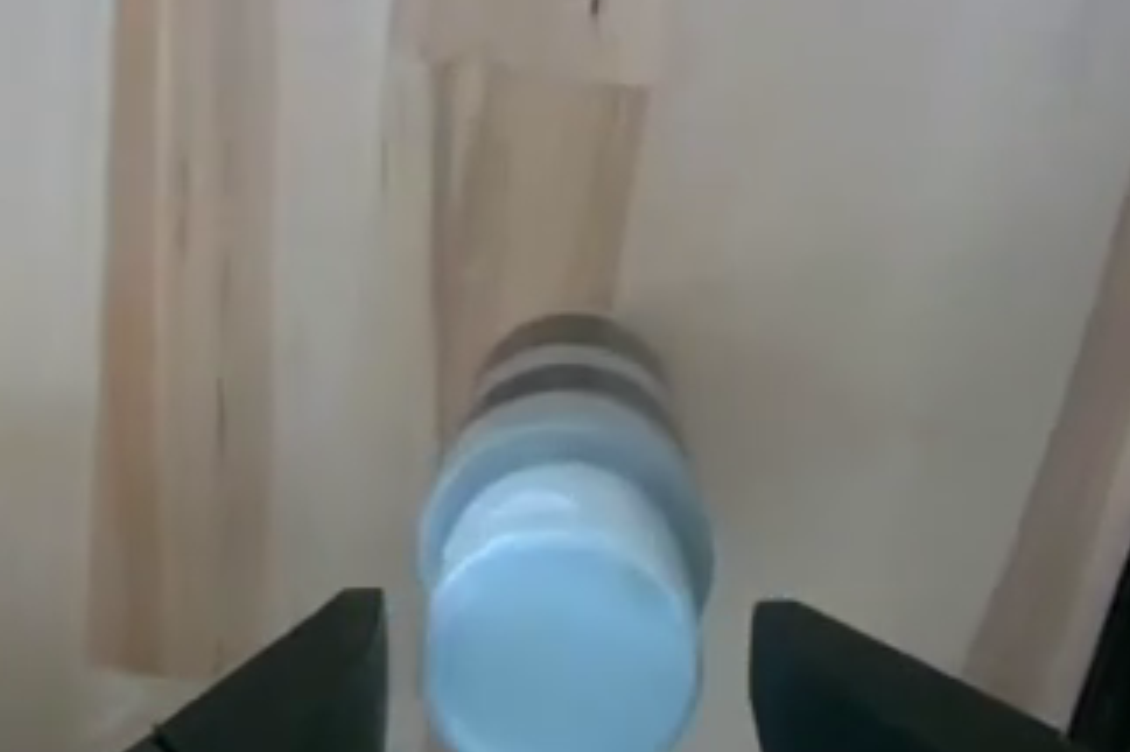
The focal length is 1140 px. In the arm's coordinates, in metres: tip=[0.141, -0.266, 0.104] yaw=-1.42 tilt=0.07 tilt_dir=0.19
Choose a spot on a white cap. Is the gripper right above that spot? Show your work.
White cap: pixel (565, 606)
Where the gripper would land: (572, 642)
Gap right in the image ≈ -0.001 m
Gap up in the image ≈ 0.005 m
Image right, in the arm's axes = (cos(yaw), sin(yaw)) = (cos(-1.42), sin(-1.42)) = (0.150, -0.989)
Image up, in the arm's axes = (-sin(yaw), cos(yaw)) = (0.989, 0.150)
Move = gap right × image right + gap up × image up = -0.001 × (0.150, -0.989) + 0.005 × (0.989, 0.150) = (0.005, 0.002) m
Goal = tip + move = (0.141, -0.266) + (0.005, 0.002) = (0.146, -0.264) m
Distance to move = √(0.005² + 0.002²) = 0.005 m
Lined up (within 0.02 m)? 0.005 < 0.02, so yes
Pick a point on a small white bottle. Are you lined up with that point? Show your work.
Small white bottle: pixel (565, 526)
Where the gripper would land: (572, 642)
Gap right in the image ≈ -0.001 m
Gap up in the image ≈ 0.012 m
Image right, in the arm's axes = (cos(yaw), sin(yaw)) = (cos(-1.42), sin(-1.42)) = (0.150, -0.989)
Image up, in the arm's axes = (-sin(yaw), cos(yaw)) = (0.989, 0.150)
Move = gap right × image right + gap up × image up = -0.001 × (0.150, -0.989) + 0.012 × (0.989, 0.150) = (0.012, 0.003) m
Goal = tip + move = (0.141, -0.266) + (0.012, 0.003) = (0.153, -0.263) m
Distance to move = √(0.012² + 0.003²) = 0.012 m
Lined up (within 0.02 m)? 0.012 < 0.02, so yes
